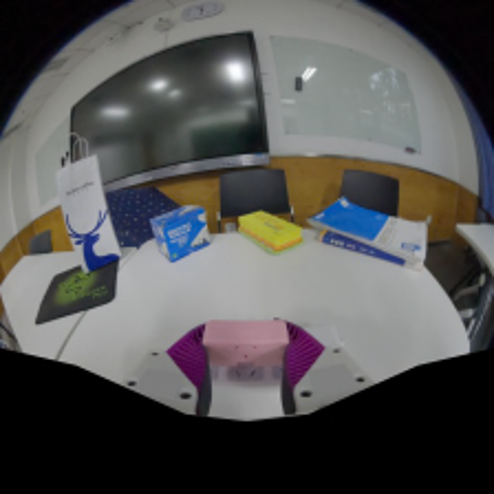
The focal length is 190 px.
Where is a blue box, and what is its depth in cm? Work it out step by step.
Position in the image: (181, 232)
Edge pixels: (175, 212), (191, 253)
Span in the image = √((191 - 175)² + (253 - 212)²) = 44 px
Real span ≈ 9.9 cm
Distance = focal length · real span / span in the image = 190 · 9.9 / 44 = 42.8 cm
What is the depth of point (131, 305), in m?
0.288
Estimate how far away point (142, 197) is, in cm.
112.1
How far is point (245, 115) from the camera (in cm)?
107.8
